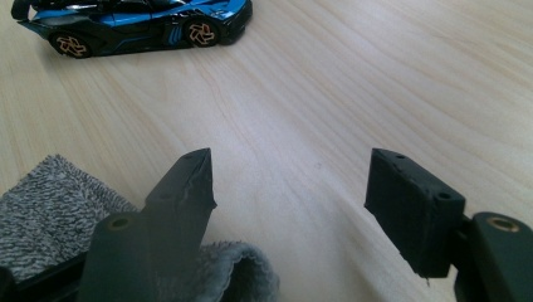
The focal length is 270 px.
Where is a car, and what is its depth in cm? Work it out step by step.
Location: (87, 28)
Edges: (30, 29), (244, 29)
Size in pixels = 244 - 30 = 214 px
Real size ≈ 13.6 cm
Depth = focal length · real size / size in pixels = 270 · 13.6 / 214 = 17.2 cm
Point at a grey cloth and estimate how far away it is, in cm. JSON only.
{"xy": [54, 206], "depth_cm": 11.3}
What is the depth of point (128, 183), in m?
0.144
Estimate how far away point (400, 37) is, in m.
0.180
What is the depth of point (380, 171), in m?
0.088
